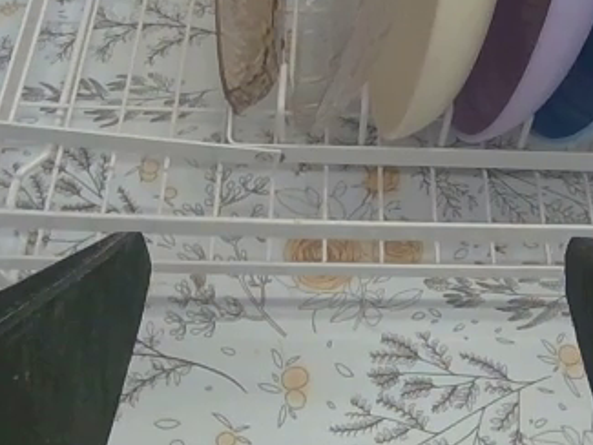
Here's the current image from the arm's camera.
Find the depth of pixel <486, 374>. Reply in plain English.
The camera's distance to pixel <486, 374> comes out to 35.5 centimetres.
Compute the norm of the vector from pixel <17, 183> to pixel <181, 13>. Reply in plain English.
From pixel <17, 183> to pixel <181, 13> it is 14.3 centimetres.
For the log: distance between pixel <438, 289> and pixel <227, 53>? Reply in plain English.
Taking depth into account, pixel <438, 289> and pixel <227, 53> are 16.8 centimetres apart.
What's farther from the viewpoint: pixel <181, 13> or pixel <444, 356>? Reply in plain English.
Between pixel <444, 356> and pixel <181, 13>, the one that lies farther from the camera is pixel <181, 13>.
Depth of pixel <227, 53> from the viewer? Reply in plain English.
Measured from the camera, pixel <227, 53> is 28.7 centimetres away.
How far into the scene is pixel <438, 289>, counting from the camera? Reply in plain English.
In this image, the depth of pixel <438, 289> is roughly 37.3 centimetres.
